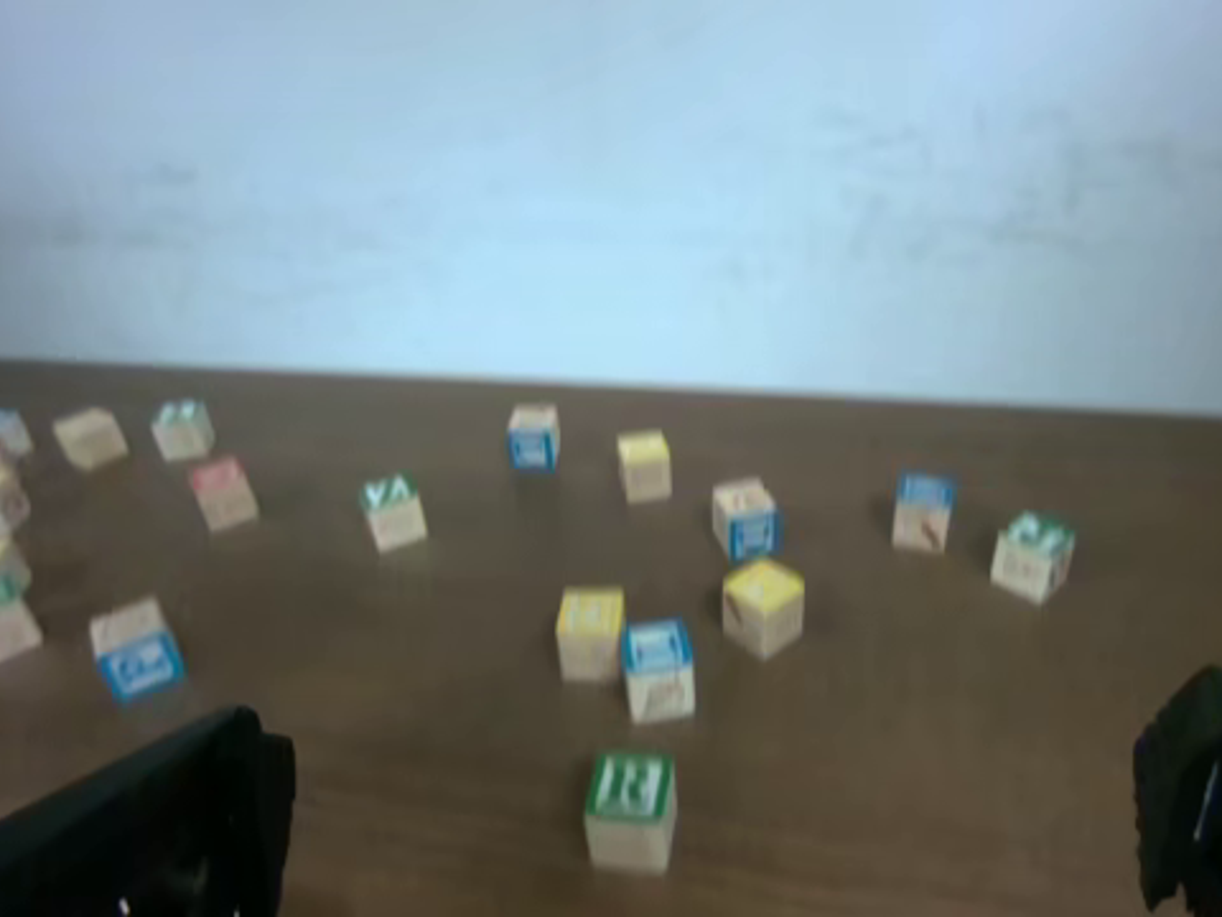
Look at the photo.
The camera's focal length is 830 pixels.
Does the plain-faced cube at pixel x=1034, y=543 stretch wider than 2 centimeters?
Yes
